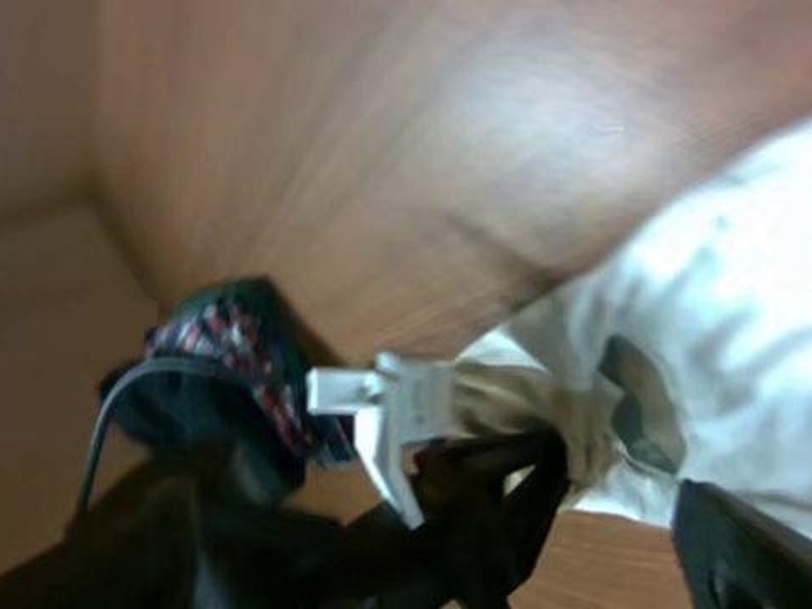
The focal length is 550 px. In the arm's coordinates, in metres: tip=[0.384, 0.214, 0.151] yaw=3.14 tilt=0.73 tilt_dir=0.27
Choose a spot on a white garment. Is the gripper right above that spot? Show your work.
White garment: at (784, 318)
Where the gripper would land: (750, 205)
Error right in the image: about 0.023 m
Error up in the image: about -0.039 m
Image right, in the arm's axes = (cos(yaw), sin(yaw)) = (cos(3.14), sin(3.14)) = (-1.000, 0.002)
Image up, in the arm's axes = (-sin(yaw), cos(yaw)) = (-0.002, -1.000)
Move = error right * image right + error up * image up = 0.023 * (-1.000, 0.002) + (-0.039) * (-0.002, -1.000) = (-0.023, 0.039) m
Goal = tip + move = (0.384, 0.214) + (-0.023, 0.039) = (0.361, 0.253) m
Distance to move = sqrt((-0.023)^2 + 0.039^2) = 0.045 m
Lined up (within 0.02 m)? 0.045 >= 0.02, so no
